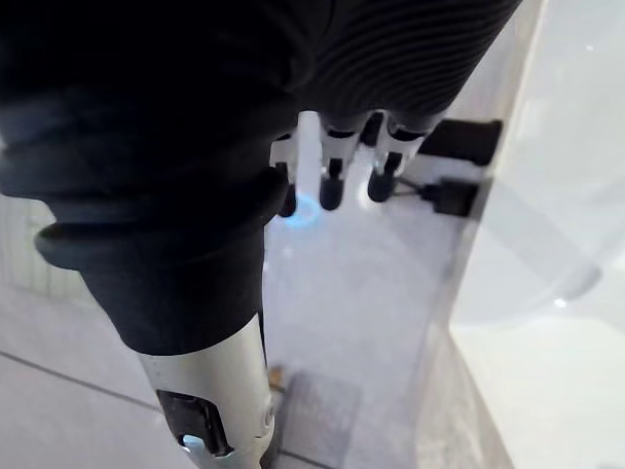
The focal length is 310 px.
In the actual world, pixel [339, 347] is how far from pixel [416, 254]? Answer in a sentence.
Taking depth into account, pixel [339, 347] and pixel [416, 254] are 21.9 cm apart.
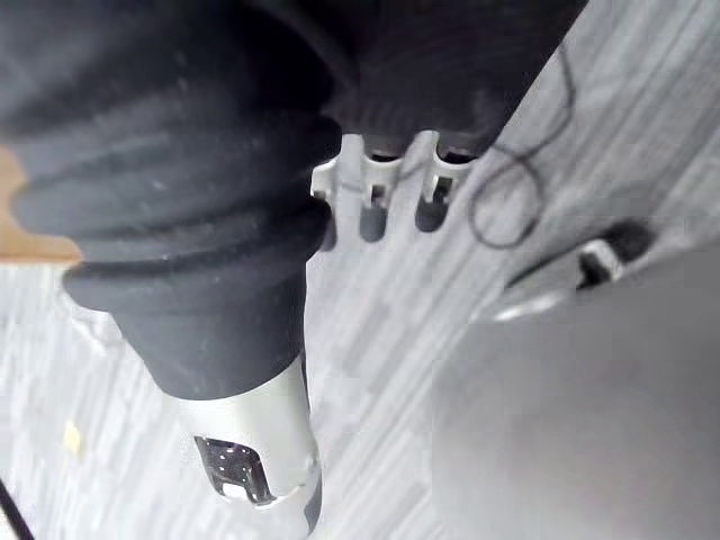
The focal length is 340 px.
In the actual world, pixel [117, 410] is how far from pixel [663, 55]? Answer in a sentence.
Taking depth into account, pixel [117, 410] and pixel [663, 55] are 150.9 cm apart.
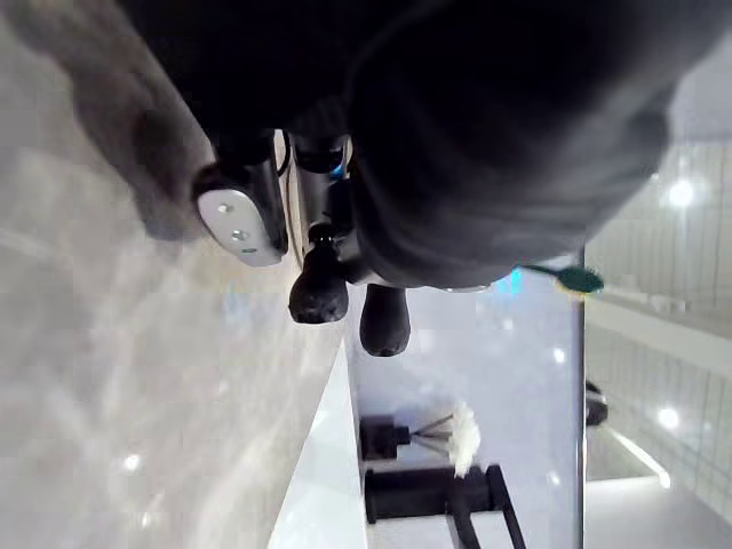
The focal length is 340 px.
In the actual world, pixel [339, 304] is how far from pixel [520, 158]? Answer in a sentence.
Taking depth into account, pixel [339, 304] and pixel [520, 158] are 6.3 cm apart.
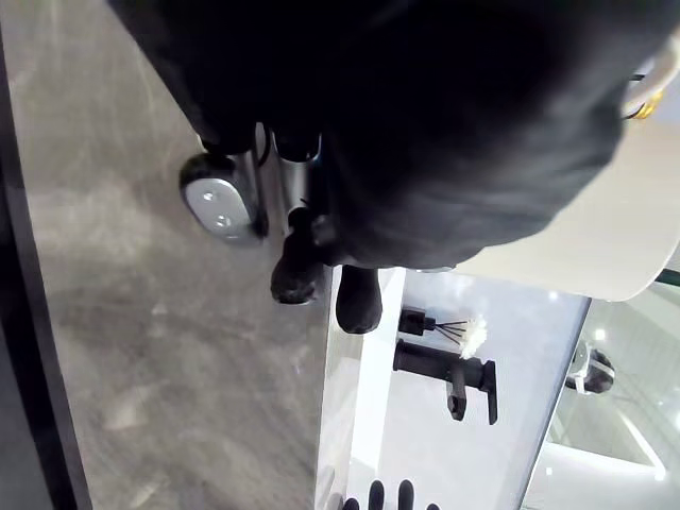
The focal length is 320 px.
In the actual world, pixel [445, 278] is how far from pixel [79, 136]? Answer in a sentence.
Taking depth into account, pixel [445, 278] and pixel [79, 136] are 55.9 cm apart.
